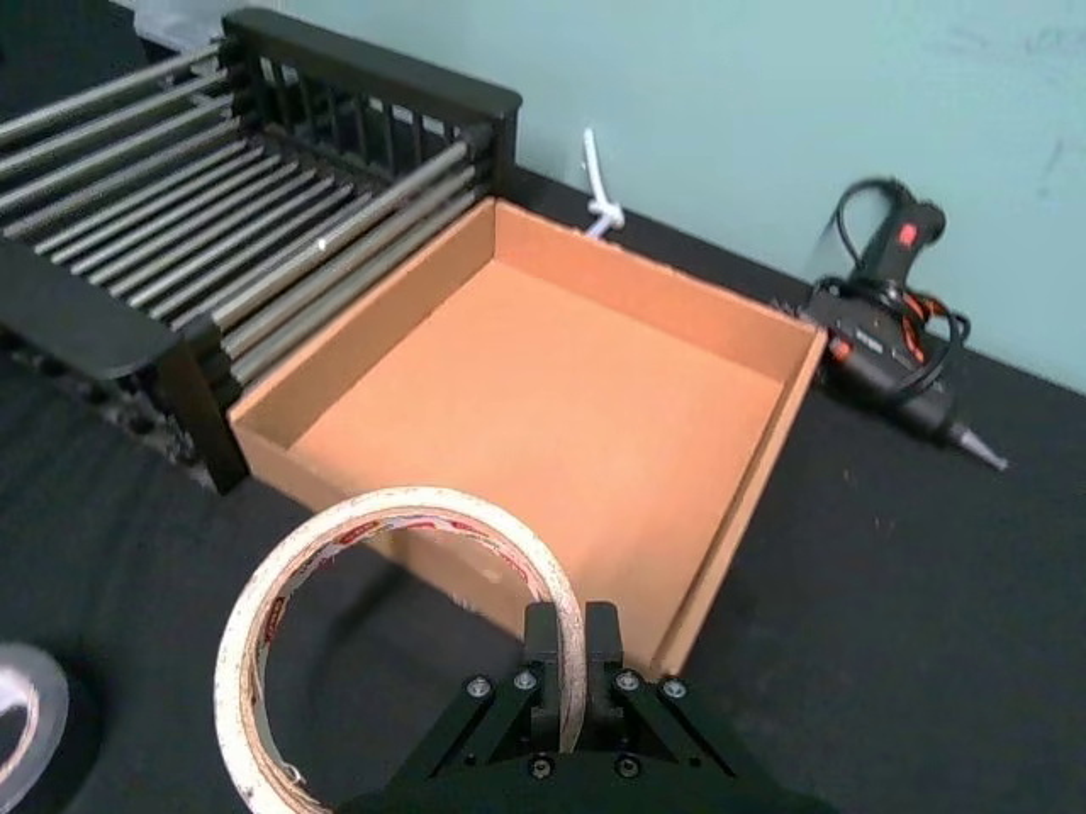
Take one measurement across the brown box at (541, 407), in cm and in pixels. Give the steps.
True size ≈ 20.0 cm
Endpoints: (345, 312), (752, 511)
Apparent size = √((752 − 345)² + (511 − 312)²) = 453 px
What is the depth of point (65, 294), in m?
0.241
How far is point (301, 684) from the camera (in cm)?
24.1
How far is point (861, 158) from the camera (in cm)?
36.7
